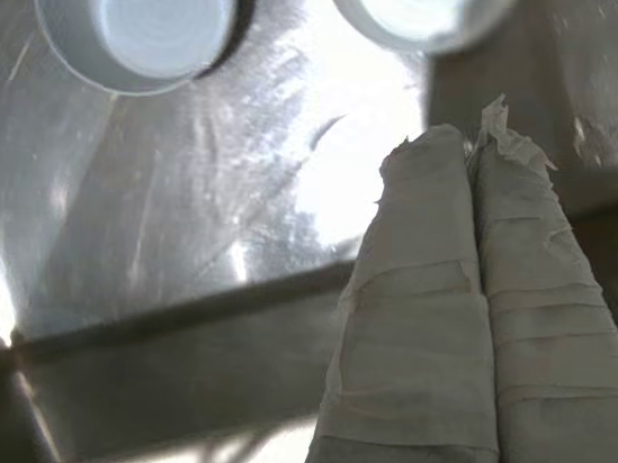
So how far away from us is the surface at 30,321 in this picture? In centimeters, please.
Roughly 52.8 centimeters.
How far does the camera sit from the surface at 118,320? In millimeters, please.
Depth: 514 millimeters.
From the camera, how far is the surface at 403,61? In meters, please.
Somewhere near 0.452 meters.
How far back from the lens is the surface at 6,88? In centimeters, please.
Somewhere near 50.4 centimeters.
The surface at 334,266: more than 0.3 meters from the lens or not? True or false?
True.
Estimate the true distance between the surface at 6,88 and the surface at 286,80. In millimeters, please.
Roughly 189 millimeters in a straight line.
